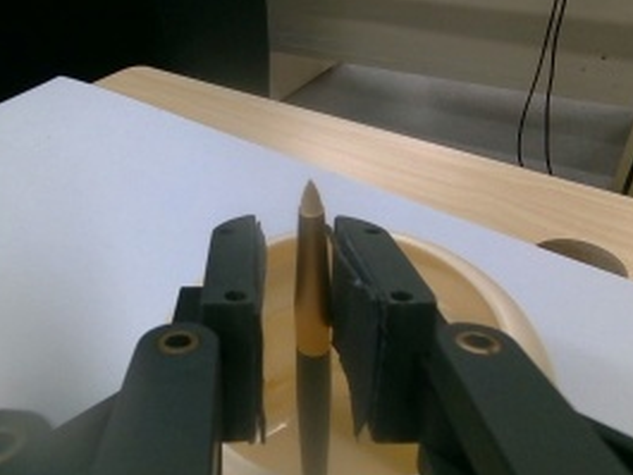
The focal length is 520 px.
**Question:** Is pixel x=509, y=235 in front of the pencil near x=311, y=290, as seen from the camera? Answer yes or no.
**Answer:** No.

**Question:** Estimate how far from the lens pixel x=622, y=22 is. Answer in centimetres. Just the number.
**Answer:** 119.2

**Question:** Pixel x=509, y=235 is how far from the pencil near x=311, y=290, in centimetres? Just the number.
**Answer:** 26.0

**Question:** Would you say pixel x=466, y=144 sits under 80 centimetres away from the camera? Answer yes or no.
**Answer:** No.

